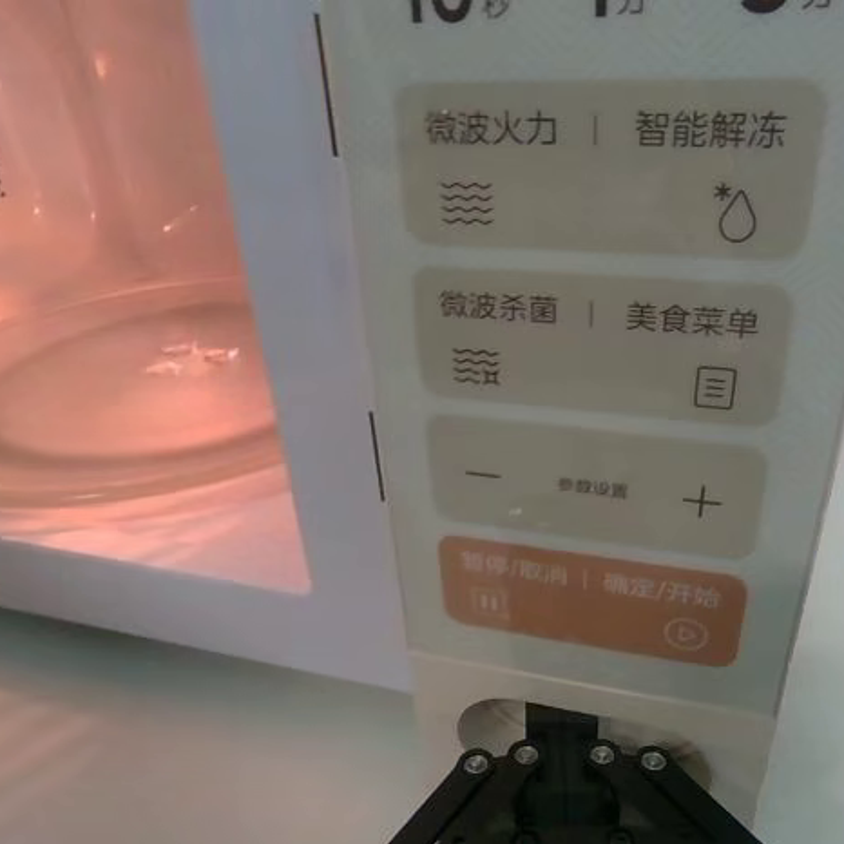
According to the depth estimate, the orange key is 13.8 centimeters from the camera.
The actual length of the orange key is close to 5.9 centimeters.
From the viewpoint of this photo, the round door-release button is 17.4 centimeters away.
